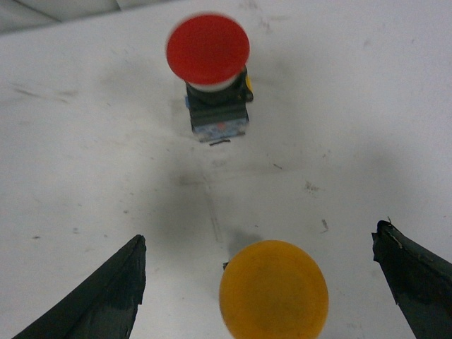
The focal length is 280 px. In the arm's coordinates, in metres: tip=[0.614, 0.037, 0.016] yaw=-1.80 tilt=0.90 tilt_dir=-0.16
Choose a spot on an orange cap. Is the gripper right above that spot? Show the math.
Orange cap: pixel (275, 288)
Where the gripper would land: (248, 237)
Offset right in the image ≈ 0.008 m
Offset up in the image ≈ -0.018 m
Image right, in the arm's axes = (cos(yaw), sin(yaw)) = (cos(-1.80), sin(-1.80)) = (-0.227, -0.974)
Image up, in the arm's axes = (-sin(yaw), cos(yaw)) = (0.974, -0.227)
Move = offset right · image right + offset up · image up = 0.008 · (-0.227, -0.974) + (-0.018) · (0.974, -0.227) = (-0.019, -0.004) m
New position = tip + move = (0.614, 0.037) + (-0.019, -0.004) = (0.595, 0.033) m
Length of the move = √((-0.019)² + (-0.004)²) = 0.019 m
Lined up (within 0.02 m)? 0.019 < 0.02, so yes
